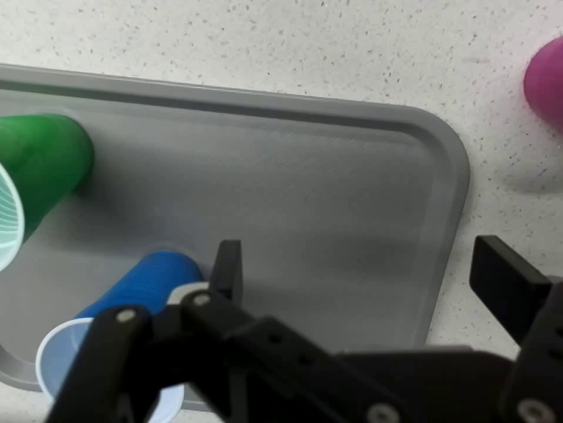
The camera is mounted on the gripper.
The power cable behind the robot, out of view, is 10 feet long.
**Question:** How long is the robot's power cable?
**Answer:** 10 feet

**Question:** The surface at (x=148, y=270) — depth?
**Answer:** 12.7 in

**Question:** How far does the surface at (x=203, y=189) lie from the point of view of this shot?
**Answer:** 13.4 in

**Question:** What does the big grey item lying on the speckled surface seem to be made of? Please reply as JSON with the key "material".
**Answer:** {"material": "plastic"}

**Question:** Looking at this photo, what's the depth of the surface at (x=320, y=25)?
**Answer:** 11.5 in

**Question:** How much distance separates the camera from the green cup at (x=27, y=158)?
**Answer:** 9.5 in

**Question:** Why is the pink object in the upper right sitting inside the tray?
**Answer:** It isn't; it's outside the tray, on the countertop.

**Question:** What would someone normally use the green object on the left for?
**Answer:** Holding drinks

